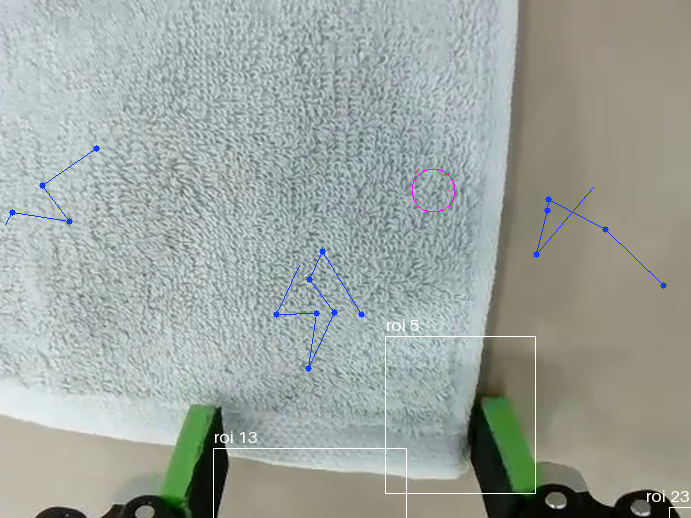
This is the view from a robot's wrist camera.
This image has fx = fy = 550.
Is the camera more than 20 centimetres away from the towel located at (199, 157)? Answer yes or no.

no

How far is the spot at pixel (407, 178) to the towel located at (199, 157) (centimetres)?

5.0 centimetres

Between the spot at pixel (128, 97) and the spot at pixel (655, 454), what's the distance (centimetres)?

18.0 centimetres

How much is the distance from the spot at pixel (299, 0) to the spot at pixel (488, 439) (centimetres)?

11.0 centimetres

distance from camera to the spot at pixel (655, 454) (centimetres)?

14.5 centimetres

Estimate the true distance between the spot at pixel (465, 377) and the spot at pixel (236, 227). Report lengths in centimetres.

7.1 centimetres

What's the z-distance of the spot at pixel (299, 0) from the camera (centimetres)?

11.3 centimetres

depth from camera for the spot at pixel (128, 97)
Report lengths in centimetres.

12.5 centimetres

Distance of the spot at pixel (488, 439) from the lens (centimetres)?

12.5 centimetres

